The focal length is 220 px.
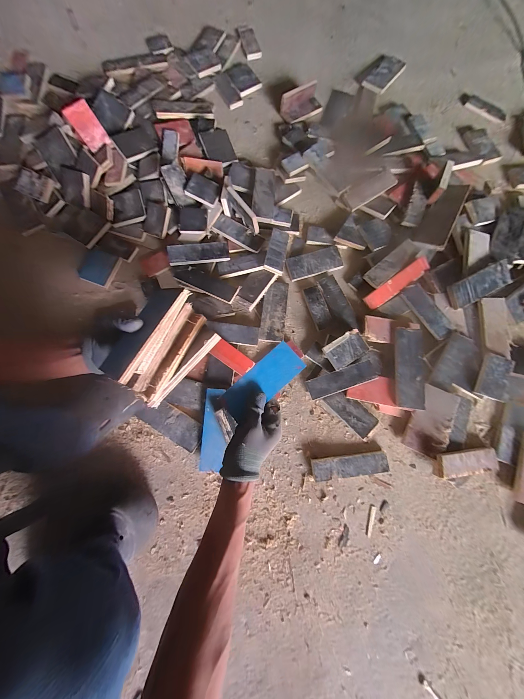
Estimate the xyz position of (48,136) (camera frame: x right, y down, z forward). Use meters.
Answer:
(-0.599, -0.597, 0.625)

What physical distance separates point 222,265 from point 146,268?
0.209 m

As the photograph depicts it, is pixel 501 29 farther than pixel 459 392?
Yes

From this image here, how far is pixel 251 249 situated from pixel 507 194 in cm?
79.2

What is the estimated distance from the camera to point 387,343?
0.556m

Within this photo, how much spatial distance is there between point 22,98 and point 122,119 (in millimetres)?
378

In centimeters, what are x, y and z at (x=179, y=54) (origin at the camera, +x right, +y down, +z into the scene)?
(-27.9, -99.5, 75.5)

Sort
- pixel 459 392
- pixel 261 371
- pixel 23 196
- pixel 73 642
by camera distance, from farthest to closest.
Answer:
pixel 23 196 → pixel 459 392 → pixel 261 371 → pixel 73 642

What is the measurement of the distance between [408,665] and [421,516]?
0.894 ft

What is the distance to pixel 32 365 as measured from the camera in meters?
0.333

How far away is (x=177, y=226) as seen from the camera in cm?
61.1

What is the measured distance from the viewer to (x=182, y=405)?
52.0 centimetres

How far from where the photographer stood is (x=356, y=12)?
793mm

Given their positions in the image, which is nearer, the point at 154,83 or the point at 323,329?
the point at 323,329

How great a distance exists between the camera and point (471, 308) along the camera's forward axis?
22.44 inches

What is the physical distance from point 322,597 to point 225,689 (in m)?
0.251

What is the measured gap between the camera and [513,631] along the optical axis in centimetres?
46.3

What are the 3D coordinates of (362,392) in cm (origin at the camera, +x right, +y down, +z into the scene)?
(23.9, 10.2, 52.9)

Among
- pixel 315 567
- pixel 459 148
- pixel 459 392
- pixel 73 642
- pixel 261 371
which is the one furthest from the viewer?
pixel 459 148

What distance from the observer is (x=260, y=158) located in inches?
28.32

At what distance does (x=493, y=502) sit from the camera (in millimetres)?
516

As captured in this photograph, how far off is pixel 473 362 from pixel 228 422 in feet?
1.965

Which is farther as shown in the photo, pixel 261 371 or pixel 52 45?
pixel 52 45
